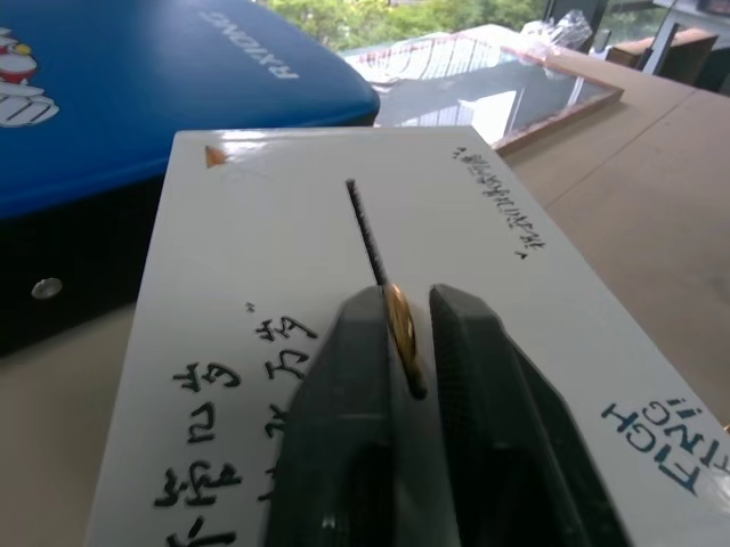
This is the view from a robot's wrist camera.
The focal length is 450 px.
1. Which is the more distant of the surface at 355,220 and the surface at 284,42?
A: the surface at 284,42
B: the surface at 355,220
A
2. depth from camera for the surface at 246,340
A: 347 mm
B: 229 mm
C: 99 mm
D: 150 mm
C
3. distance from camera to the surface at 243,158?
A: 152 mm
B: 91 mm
A
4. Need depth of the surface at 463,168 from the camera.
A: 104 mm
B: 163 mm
B
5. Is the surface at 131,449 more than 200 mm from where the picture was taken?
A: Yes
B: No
B
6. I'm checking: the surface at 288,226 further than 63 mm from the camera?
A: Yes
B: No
A
